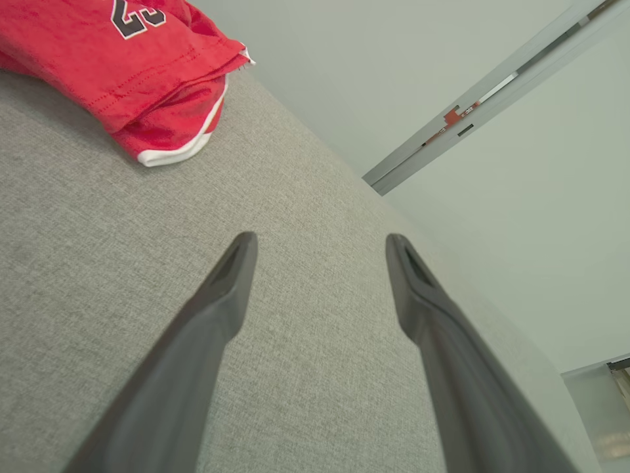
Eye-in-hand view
<question>What's the depth to the surface at (77,246) (cm)? Digits only.</question>
<answer>15.6</answer>
<question>What's the depth to the surface at (64,420) (cm)? Digits only.</question>
<answer>12.5</answer>
<question>What's the depth to the surface at (54,209) (cm)? Digits only.</question>
<answer>15.7</answer>
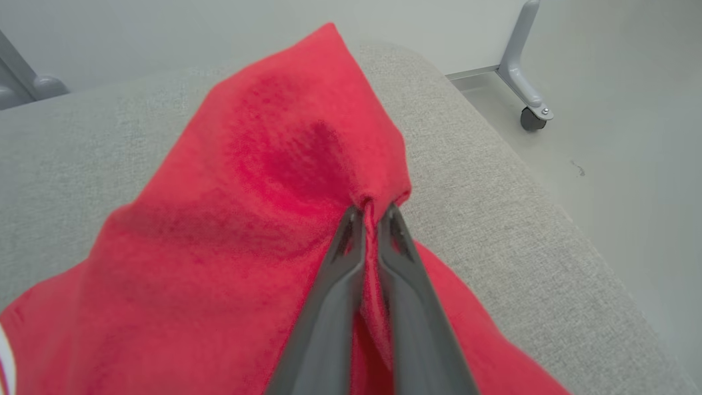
<question>What's the depth to the surface at (632,312) (cm)? Digits only.</question>
<answer>20.9</answer>
<question>What's the depth to the surface at (141,112) (cm)? Digits only.</question>
<answer>27.1</answer>
<question>What's the depth to the surface at (89,208) (cm)? Digits only.</question>
<answer>21.6</answer>
